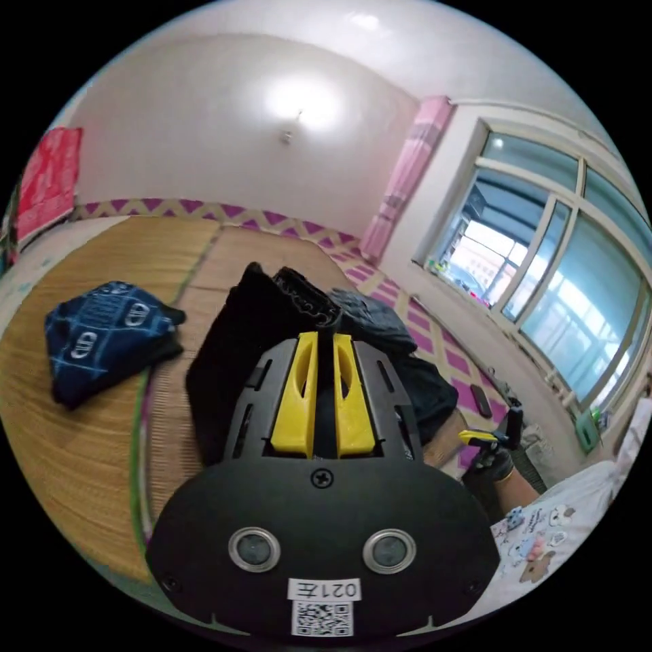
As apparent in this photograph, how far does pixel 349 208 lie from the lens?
6.038 feet

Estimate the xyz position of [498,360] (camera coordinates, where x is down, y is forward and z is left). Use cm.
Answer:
(19.9, 104.1, -120.5)

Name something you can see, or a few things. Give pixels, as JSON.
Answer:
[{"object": "navy patterned cloth", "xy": [102, 332]}]

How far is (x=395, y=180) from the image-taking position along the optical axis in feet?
5.093

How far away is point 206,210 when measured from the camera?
1.381 m

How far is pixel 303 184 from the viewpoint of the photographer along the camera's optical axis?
153.7 centimetres

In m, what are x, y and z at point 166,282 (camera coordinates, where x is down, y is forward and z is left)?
(-0.202, 0.579, 0.651)

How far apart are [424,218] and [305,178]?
1.210 meters

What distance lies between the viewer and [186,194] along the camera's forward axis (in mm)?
1199

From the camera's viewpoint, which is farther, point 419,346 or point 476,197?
point 476,197

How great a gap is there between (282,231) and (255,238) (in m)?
0.550

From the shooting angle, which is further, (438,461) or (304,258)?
(304,258)

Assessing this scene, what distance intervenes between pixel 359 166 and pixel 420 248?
1.052 m

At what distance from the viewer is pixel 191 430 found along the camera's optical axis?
293 mm

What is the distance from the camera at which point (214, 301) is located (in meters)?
0.623

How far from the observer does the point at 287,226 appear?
1.804 metres

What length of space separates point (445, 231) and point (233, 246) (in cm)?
183.9

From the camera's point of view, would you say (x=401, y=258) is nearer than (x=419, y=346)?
No
